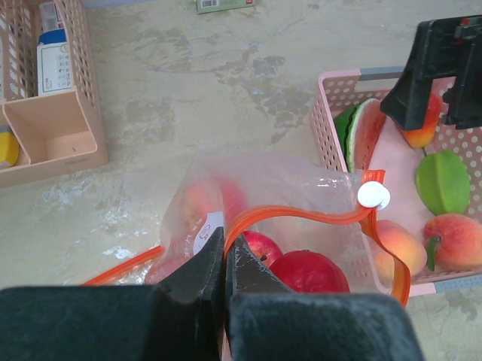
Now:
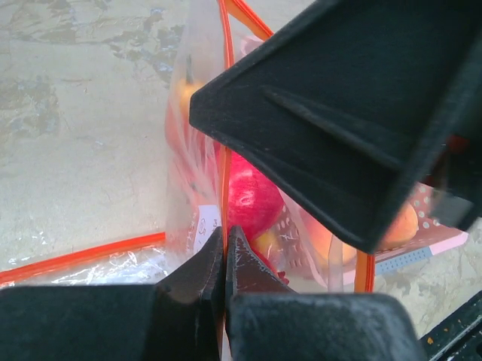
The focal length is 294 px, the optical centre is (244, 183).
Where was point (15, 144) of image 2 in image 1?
[144, 147]
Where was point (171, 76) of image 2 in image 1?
[261, 99]
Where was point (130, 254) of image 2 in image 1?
hidden
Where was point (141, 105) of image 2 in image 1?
[235, 122]
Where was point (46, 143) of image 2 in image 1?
[164, 148]
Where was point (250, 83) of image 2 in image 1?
moved
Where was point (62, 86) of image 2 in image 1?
[179, 105]
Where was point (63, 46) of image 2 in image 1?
[181, 74]
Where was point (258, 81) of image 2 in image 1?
moved
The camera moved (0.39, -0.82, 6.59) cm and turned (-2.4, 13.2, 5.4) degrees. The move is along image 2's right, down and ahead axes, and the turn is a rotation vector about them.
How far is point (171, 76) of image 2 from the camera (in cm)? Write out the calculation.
Same point in image 1: (261, 99)
Lens distortion: small
Without the rotation = (261, 99) rotated by (2.4, -13.2, -5.4) degrees = (184, 86)
Parallax in x = 184 − 171 = 13 px
Pixels from centre = 184 − 244 = -60 px
Depth = (focal length × move right − pixels from centre × move ahead) / parallax = (294 × 0.39 − (-60) × 6.59) / 13 = (114.66 − (-395.4)) / 13 = 510.06 / 13 = 39.2 cm
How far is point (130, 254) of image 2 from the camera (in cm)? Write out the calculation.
Same point in image 1: hidden, so can't triangulate
Estimated depth ≈ 31.1 cm
